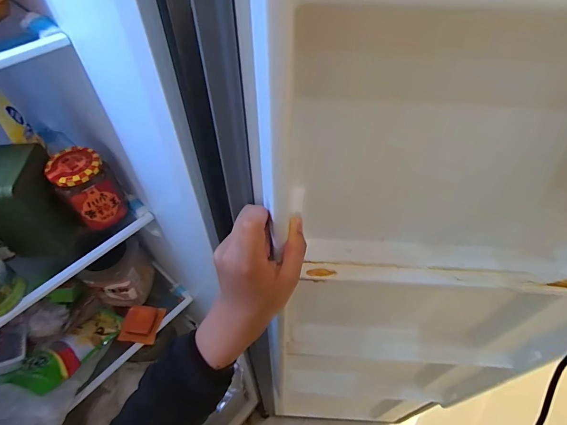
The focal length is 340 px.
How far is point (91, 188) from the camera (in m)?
0.445
